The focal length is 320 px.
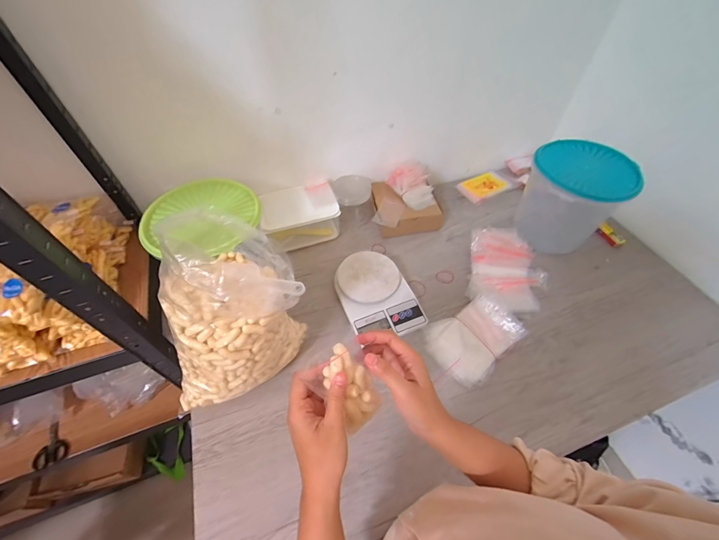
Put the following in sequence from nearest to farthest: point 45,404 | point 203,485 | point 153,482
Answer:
1. point 203,485
2. point 45,404
3. point 153,482

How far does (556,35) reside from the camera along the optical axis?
0.946 metres

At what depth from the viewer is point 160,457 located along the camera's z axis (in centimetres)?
103.9

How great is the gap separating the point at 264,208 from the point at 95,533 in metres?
1.259

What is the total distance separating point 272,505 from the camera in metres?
0.478

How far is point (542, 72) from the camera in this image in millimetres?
1049

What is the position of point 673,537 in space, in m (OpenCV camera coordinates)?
(0.211, 0.180, 0.213)

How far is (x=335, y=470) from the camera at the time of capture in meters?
0.287

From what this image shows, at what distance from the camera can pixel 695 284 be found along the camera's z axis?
72.9cm

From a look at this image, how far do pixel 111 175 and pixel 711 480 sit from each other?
160.9 cm

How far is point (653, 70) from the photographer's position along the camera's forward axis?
60.9 centimetres

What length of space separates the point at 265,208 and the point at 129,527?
120.0 centimetres

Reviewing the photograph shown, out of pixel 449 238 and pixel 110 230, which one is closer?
pixel 110 230

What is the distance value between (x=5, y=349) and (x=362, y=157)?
752mm

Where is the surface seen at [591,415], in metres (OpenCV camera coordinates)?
(0.430, 0.269, 0.588)

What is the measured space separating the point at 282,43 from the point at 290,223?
334 mm

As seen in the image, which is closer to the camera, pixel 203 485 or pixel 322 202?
pixel 203 485

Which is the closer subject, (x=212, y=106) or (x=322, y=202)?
(x=212, y=106)

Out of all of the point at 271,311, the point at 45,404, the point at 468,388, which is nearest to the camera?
the point at 271,311

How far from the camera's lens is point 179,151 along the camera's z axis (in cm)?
65.7

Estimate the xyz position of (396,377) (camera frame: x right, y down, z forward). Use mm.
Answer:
(36, 107, 314)

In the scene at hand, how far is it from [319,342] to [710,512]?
526 mm

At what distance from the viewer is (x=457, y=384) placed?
0.578 metres
